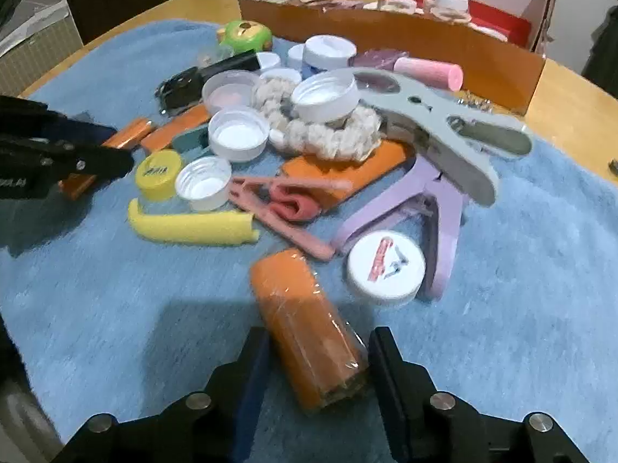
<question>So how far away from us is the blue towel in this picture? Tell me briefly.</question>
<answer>Roughly 122 mm.</answer>
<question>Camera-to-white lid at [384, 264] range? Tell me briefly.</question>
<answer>Around 128 mm.</answer>
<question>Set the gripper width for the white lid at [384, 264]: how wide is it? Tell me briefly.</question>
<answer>Close to 31 mm.</answer>
